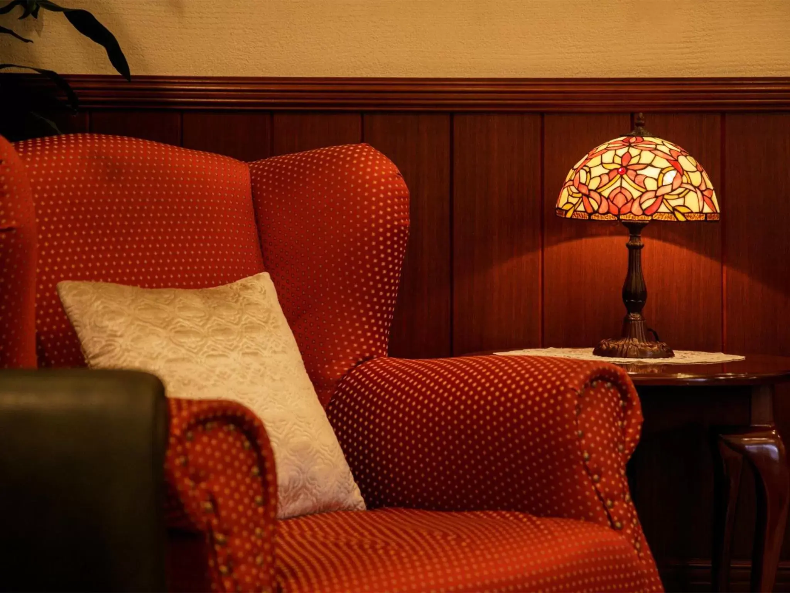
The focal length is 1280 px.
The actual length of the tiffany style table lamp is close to 1.4 feet.
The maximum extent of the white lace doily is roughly 1.5 feet.
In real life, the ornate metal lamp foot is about 0.8 feet long.
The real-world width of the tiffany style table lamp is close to 0.9 feet.
